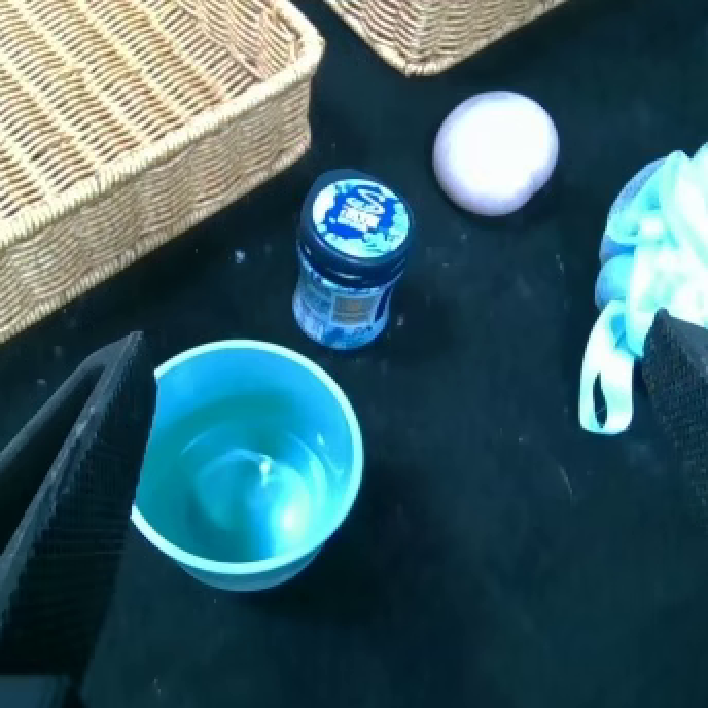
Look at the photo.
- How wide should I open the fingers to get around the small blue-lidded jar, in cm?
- 4.4 cm
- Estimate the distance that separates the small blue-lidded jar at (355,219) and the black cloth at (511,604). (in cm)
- 18.1 cm
